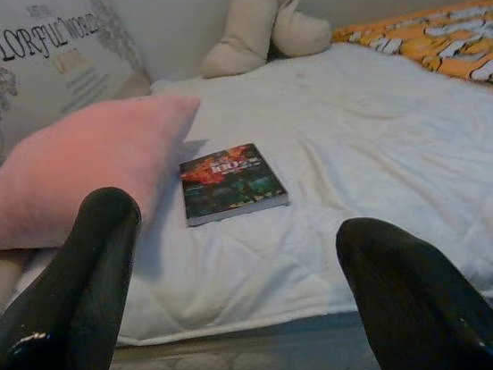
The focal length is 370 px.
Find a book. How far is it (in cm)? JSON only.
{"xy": [228, 182], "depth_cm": 54.5}
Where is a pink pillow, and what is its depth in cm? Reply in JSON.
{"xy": [121, 144], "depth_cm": 48.5}
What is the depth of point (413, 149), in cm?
52.7
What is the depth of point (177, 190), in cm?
57.1
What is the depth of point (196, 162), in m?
0.641
